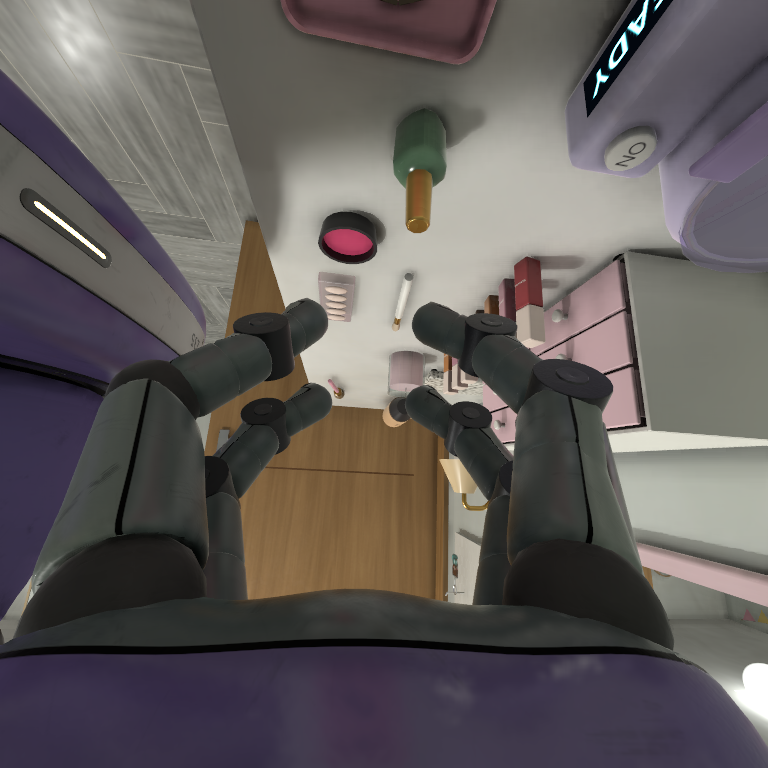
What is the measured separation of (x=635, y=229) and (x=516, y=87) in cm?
17.1

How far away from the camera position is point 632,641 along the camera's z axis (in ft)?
0.110

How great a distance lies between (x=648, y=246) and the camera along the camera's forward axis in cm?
29.8

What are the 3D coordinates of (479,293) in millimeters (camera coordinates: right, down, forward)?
(111, -105, 392)

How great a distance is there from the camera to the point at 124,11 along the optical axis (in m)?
0.773

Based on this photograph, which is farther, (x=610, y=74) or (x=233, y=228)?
(x=233, y=228)

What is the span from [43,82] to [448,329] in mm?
1505

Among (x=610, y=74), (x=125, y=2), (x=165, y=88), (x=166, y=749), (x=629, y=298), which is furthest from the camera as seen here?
(x=165, y=88)

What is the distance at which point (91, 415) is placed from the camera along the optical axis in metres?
0.212

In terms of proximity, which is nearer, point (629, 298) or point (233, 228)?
point (629, 298)

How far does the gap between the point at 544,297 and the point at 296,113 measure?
12.28 inches

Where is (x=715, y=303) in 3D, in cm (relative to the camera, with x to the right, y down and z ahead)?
(29.6, -7.2, 30.1)

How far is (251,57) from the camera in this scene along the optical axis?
0.175 m

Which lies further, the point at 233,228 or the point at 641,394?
the point at 233,228

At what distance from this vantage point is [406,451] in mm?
1319

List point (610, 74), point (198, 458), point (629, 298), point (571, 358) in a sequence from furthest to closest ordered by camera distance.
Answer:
point (571, 358), point (629, 298), point (610, 74), point (198, 458)

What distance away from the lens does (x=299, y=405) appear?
0.429 ft

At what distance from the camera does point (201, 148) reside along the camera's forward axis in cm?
110.5

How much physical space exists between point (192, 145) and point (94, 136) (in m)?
0.309

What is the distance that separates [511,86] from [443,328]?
0.539 feet

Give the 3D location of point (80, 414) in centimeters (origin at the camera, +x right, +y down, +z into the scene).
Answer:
(-18.1, 1.8, 20.2)

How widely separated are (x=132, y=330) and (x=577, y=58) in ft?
0.855

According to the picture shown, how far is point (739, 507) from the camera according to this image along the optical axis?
347 millimetres
